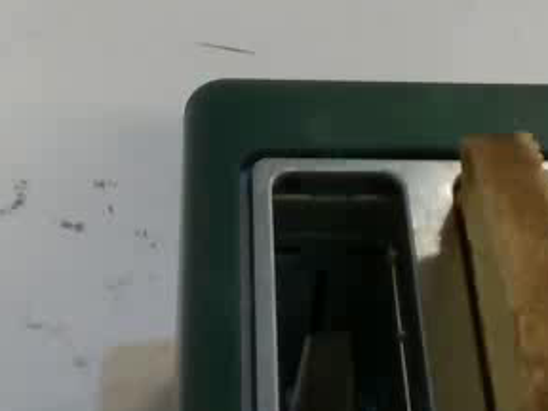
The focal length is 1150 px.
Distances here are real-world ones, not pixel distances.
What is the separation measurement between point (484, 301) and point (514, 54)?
0.33m

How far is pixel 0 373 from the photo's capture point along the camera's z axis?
46.0 centimetres

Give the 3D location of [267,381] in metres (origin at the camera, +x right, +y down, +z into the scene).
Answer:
(-0.001, 0.041, 0.269)

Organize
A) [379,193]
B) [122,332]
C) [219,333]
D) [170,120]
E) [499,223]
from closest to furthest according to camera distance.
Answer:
[499,223] < [219,333] < [379,193] < [122,332] < [170,120]

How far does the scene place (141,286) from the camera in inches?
19.12

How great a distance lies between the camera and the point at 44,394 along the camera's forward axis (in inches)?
17.92

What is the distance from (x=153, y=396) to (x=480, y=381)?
21.1cm

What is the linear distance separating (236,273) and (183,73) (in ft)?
0.94

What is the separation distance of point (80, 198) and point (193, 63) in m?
0.09

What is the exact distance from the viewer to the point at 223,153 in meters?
0.31

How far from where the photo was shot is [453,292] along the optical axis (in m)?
0.28

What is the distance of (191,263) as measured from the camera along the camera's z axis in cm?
29.3

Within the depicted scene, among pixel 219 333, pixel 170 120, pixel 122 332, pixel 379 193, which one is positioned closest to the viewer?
pixel 219 333

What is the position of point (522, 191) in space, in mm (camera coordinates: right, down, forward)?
(52, -3, 239)

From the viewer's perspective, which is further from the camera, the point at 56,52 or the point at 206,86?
the point at 56,52

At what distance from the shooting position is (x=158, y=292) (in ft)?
1.59

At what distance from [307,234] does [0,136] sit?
246 millimetres

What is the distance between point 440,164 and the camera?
30.8cm

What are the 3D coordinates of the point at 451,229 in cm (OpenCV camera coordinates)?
(4.6, 0.6, 29.6)

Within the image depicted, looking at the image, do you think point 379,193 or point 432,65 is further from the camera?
point 432,65

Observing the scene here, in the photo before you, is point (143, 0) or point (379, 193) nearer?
point (379, 193)

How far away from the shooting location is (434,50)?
0.57 meters

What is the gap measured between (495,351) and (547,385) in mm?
38
